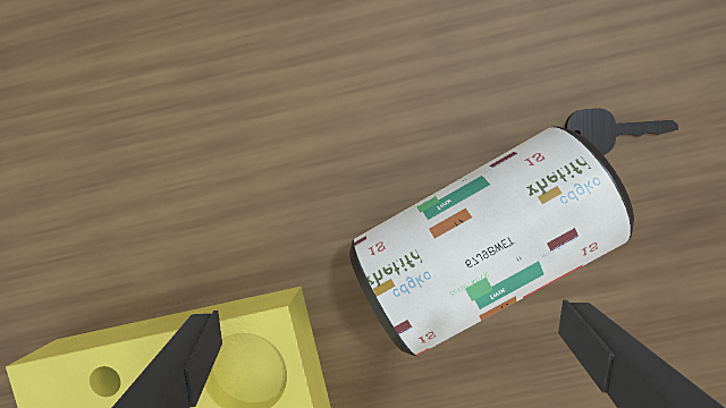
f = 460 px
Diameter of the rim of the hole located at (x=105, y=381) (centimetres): 1.7
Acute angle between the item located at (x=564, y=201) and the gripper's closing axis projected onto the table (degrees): 29
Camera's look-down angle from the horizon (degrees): 85
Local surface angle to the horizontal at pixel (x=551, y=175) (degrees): 32
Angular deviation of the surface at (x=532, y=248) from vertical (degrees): 80
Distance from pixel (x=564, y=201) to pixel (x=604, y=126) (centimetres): 8.5
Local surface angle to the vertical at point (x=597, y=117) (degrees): 90
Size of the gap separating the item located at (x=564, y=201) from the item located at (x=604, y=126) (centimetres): 0.9
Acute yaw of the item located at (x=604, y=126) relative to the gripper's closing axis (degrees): 2
